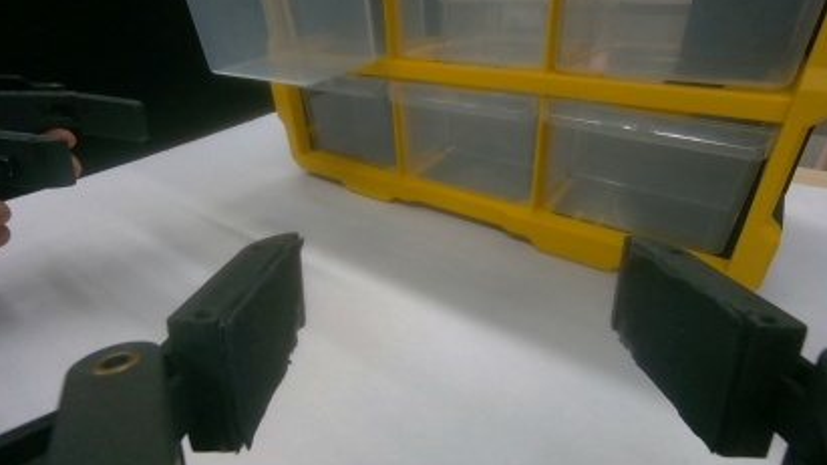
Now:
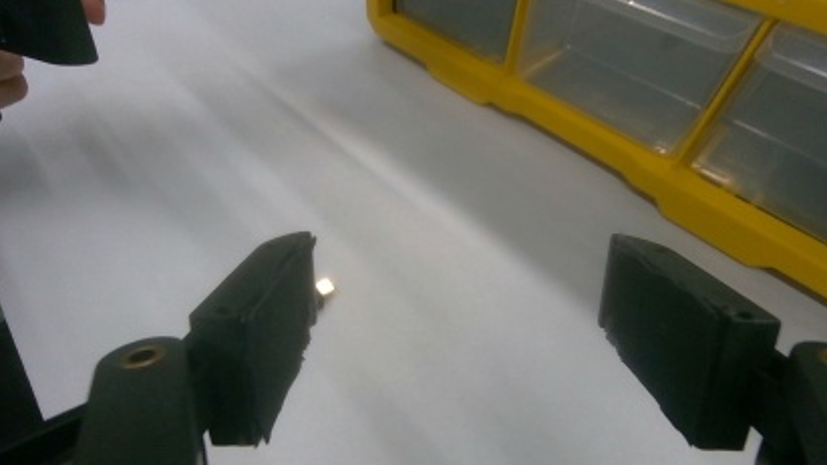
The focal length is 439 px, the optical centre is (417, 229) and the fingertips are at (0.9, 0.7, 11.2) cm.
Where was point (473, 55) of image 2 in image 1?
[377, 167]
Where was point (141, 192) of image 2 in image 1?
[105, 309]
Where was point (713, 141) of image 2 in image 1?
[561, 190]
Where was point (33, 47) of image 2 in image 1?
[32, 176]
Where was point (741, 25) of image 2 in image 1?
[527, 102]
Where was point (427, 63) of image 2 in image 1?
[343, 180]
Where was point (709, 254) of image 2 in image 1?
[581, 270]
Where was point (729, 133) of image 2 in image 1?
[572, 183]
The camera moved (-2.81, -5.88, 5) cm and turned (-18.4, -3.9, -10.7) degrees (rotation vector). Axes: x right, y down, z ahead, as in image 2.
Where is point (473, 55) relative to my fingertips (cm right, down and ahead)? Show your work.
Same point in image 1: (377, 167)
Lens distortion: small
Corrected for the turn = (377, 167) rotated by (18.4, 3.9, 10.7) degrees = (432, 8)
Shift in y = 8 - 55 = -47 px
Pixels from centre = 8 - 229 = -221 px
Depth = (focal length * move down - pixels from centre * move ahead) / shift = (439 * (-5.88) - (-221) * 5) / (-47) = (-2581.32 - (-1105)) / (-47) = -1476.32 / (-47) = 31.4 cm
Right of the camera = (x - centre x) * depth / focal length = (473 - 417) * 31.4 / 439 = 4.0 cm
Down from the camera = (y - centre y) * depth / focal length = (55 - 229) * 31.4 / 439 = -12.4 cm
Offset = (right, down, depth) - fingertips = (4.0, -12.4, 31.4) - (0.9, 0.7, 11.2) = (3.1, -13.1, 20.2) cm
If I closed now, would that point be between the fingertips? no
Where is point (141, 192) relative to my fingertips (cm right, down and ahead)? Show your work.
Same point in image 1: (105, 309)
Lens distortion: small
Corrected for the turn = (105, 309) rotated by (18.4, 3.9, 10.7) degrees = (148, 112)
Shift in y = 112 - 192 = -80 px
Pixels from centre = 112 - 229 = -117 px
Depth = (focal length * move down - pixels from centre * move ahead) / shift = (439 * (-5.88) - (-117) * 5) / (-80) = (-2581.32 - (-585)) / (-80) = -1996.32 / (-80) = 25.0 cm
Right of the camera ≈ -15.9 cm
Down from the camera ≈ -2.1 cm
Offset = (right, down, depth) - fingertips = (-15.9, -2.1, 25.0) - (0.9, 0.7, 11.2) = (-16.8, -2.8, 13.8) cm
If I closed now, would that point be between the fingertips? no
